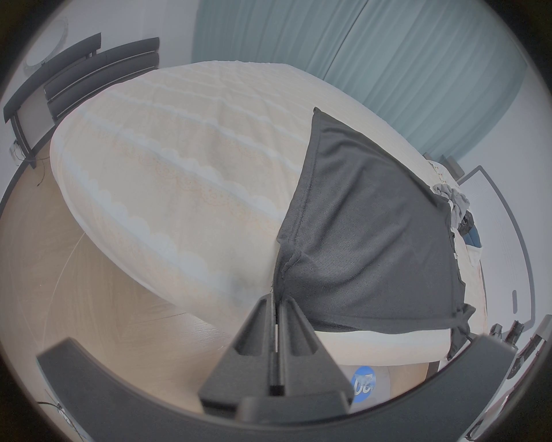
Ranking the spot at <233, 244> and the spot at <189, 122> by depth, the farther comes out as the spot at <189, 122>.
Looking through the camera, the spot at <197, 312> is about 10.3 cm away.
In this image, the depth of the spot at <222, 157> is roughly 15.0 cm.
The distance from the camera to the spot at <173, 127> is 14.7 cm.
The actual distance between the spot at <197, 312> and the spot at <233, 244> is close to 6.7 cm.
